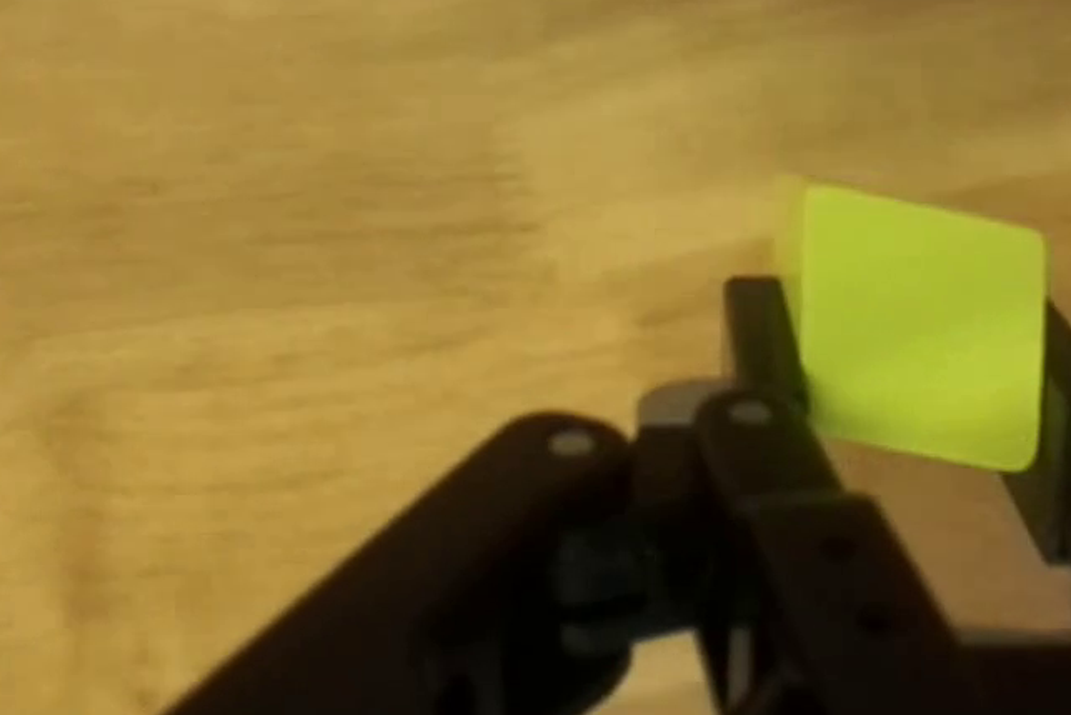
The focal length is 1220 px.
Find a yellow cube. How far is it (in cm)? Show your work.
Pixel: (920, 329)
Edges: (787, 302), (1045, 356)
Apparent span = √((1045 − 787)² + (356 − 302)²) = 264 px
Actual span ≈ 3.1 cm
Depth = focal length × actual span ÷ apparent span = 1220 × 3.1 ÷ 264 = 14.3 cm
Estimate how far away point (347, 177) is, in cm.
21.7
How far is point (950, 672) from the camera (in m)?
0.082
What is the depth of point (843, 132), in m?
0.200
